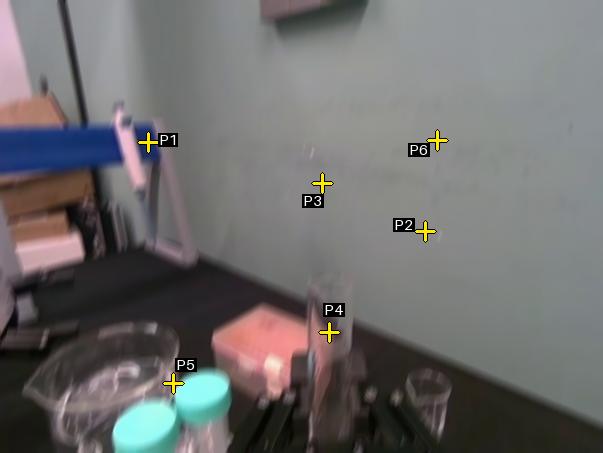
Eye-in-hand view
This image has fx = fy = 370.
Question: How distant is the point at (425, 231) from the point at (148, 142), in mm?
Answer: The distance of the point at (148, 142) from the point at (425, 231) is about 554 mm.

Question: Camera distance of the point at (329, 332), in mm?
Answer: The distance from the camera to the point at (329, 332) is 147 mm.

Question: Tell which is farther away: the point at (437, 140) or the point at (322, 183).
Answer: Comparing the point at (437, 140) with the point at (322, 183), the object at greater depth is the point at (322, 183).

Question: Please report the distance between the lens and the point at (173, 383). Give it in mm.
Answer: The point at (173, 383) appears at a camera distance of 271 mm.

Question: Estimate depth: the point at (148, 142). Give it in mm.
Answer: From the viewpoint of this photo, the point at (148, 142) is 688 mm away.

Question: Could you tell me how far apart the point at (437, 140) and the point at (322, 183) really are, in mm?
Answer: The segment joining the point at (437, 140) and the point at (322, 183) has a length of 290 mm.

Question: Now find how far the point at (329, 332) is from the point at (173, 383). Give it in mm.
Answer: The point at (173, 383) and the point at (329, 332) are 178 mm apart.

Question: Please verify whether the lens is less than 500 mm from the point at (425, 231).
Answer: Nope

